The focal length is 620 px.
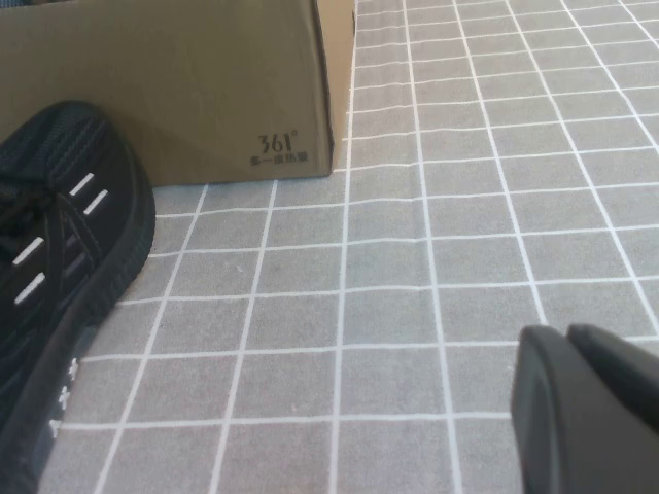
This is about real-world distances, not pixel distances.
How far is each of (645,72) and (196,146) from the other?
33.1 cm

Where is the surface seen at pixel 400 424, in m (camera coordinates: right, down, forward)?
(0.033, 0.072, 0.261)

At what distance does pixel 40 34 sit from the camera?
13.94 inches

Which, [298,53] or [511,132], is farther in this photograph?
[511,132]

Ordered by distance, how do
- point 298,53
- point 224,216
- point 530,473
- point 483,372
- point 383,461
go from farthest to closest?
point 224,216 > point 298,53 > point 483,372 > point 383,461 > point 530,473

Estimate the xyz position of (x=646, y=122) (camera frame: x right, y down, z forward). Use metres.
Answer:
(0.214, -0.086, 0.411)

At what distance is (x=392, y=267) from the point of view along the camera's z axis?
0.335 m

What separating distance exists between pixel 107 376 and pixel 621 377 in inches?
10.38

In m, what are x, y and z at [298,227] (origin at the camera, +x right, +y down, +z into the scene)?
(-0.014, -0.016, 0.371)

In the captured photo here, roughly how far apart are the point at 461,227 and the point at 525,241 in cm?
3.5

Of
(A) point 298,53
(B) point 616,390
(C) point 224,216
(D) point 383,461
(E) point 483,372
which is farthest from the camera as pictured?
(C) point 224,216

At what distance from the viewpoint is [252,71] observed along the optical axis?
1.181ft

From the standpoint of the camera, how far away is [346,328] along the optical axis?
0.305 meters

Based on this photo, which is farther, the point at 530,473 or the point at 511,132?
the point at 511,132

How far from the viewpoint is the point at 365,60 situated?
53.7cm

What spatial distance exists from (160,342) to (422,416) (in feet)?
0.448

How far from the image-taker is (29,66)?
1.210 ft

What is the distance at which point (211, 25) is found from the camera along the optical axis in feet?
1.124

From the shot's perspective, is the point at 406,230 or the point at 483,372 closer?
the point at 483,372

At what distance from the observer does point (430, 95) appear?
1.563 feet

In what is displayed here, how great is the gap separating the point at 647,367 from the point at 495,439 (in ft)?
0.569

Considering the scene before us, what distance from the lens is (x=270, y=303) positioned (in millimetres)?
326

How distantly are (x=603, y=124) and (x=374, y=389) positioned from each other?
26.1cm
